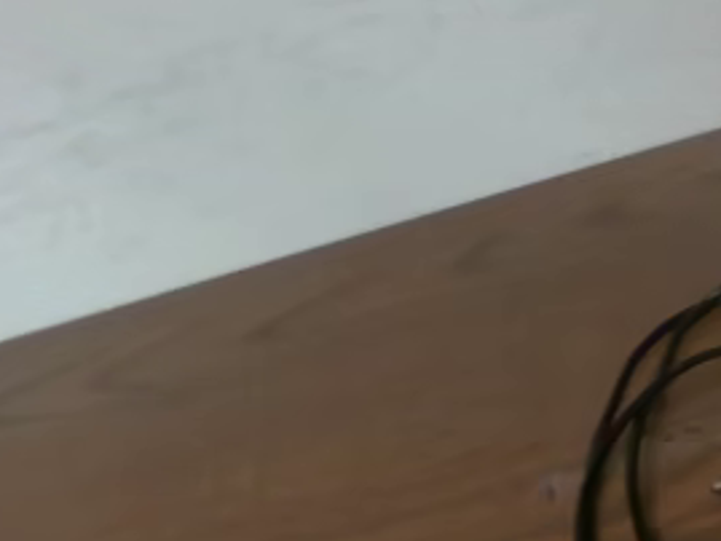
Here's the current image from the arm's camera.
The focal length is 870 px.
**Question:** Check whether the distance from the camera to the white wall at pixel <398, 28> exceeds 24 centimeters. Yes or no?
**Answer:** yes

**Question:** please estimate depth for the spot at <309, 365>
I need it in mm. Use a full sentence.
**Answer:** The range from the camera to the spot at <309, 365> is 488 millimeters.

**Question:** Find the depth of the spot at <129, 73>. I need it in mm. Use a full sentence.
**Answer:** The spot at <129, 73> appears at a camera distance of 585 millimeters.

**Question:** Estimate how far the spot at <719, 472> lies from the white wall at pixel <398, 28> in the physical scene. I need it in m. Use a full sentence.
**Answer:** Between the white wall at pixel <398, 28> and the spot at <719, 472>, the distance is 0.359 meters.

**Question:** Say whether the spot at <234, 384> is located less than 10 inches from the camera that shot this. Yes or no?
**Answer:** no

